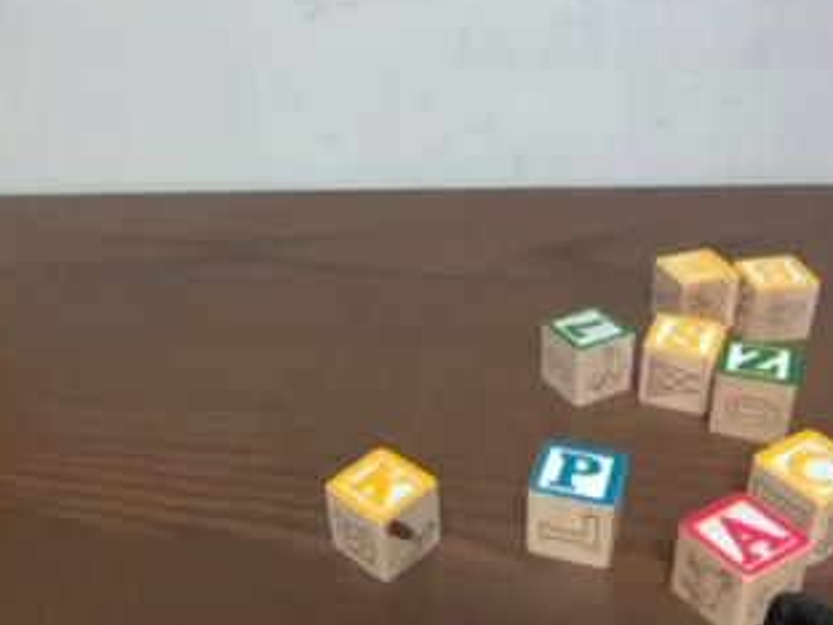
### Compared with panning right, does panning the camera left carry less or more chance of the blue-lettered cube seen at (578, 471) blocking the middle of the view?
less

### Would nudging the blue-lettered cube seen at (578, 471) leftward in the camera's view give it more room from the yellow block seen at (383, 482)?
no

